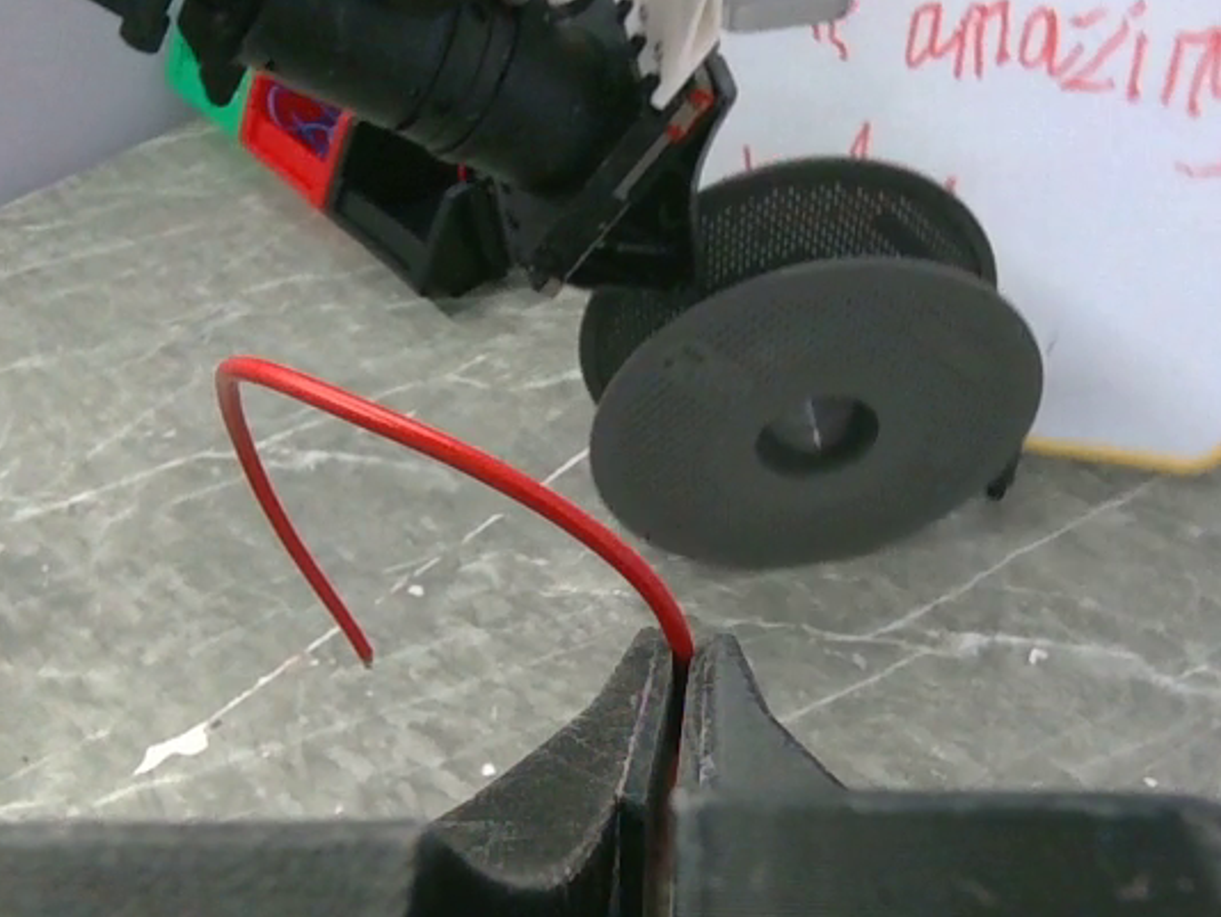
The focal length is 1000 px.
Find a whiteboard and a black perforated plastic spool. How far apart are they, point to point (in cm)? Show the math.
Whiteboard: at (1114, 113), depth ~ 49.0 cm
Black perforated plastic spool: at (831, 206), depth ~ 40.5 cm
Difference in the image plane ~ 16.8 cm
Depth difference = 49.0 - 40.5 = 8.5 cm
Total distance = sqrt(difference in the image plane**2 + depth difference**2) = sqrt(16.8**2 + 8.5**2) = 18.8 cm
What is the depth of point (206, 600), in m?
0.519
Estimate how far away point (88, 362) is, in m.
0.630
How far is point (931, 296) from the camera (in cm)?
37.5
